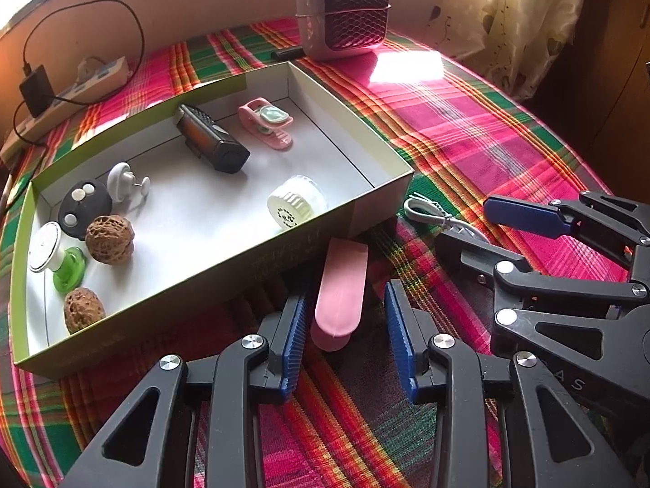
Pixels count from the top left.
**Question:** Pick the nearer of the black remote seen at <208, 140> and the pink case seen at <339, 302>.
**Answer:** The pink case.

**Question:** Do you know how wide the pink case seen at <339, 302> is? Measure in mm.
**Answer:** 17 millimetres.

